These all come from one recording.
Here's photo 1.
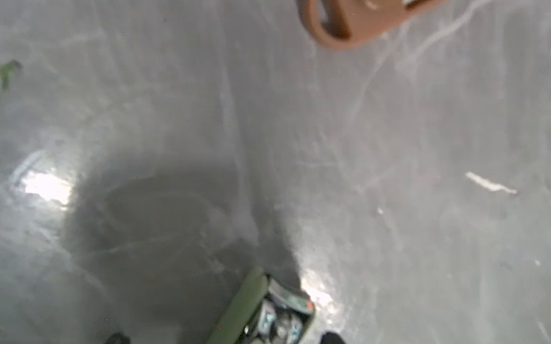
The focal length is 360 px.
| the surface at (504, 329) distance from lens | 13.2 cm |
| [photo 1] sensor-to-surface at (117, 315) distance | 9.3 cm |
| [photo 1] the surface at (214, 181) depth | 9.1 cm |
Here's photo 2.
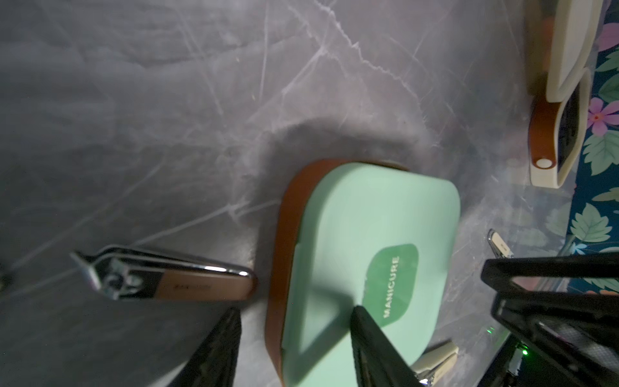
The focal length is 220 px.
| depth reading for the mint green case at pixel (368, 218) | 8.8 cm |
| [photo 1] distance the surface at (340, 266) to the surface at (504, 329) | 6.5 cm |
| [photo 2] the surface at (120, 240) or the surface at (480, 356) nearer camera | the surface at (120, 240) |
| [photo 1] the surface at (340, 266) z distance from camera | 10.8 cm |
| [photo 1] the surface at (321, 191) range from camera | 10.0 cm |
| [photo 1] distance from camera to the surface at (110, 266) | 8.9 cm |
